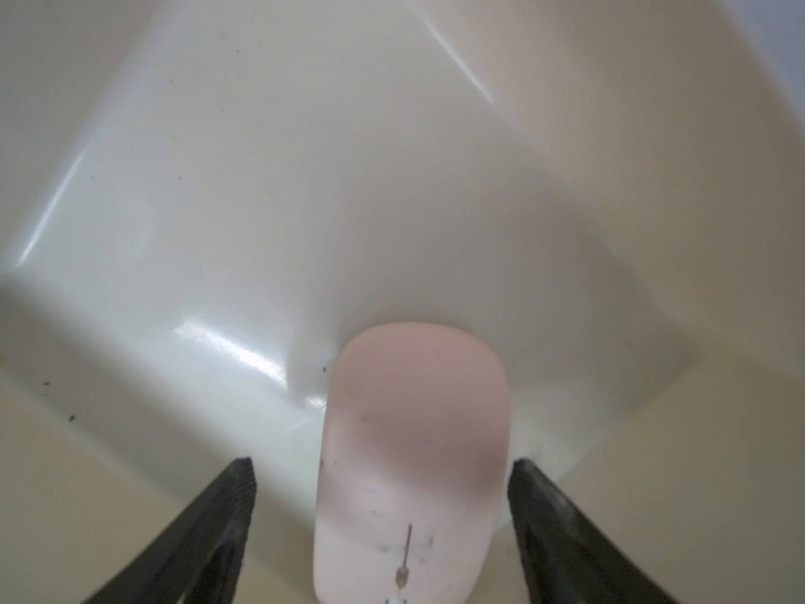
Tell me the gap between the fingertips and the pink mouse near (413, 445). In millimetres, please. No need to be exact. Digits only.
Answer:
13
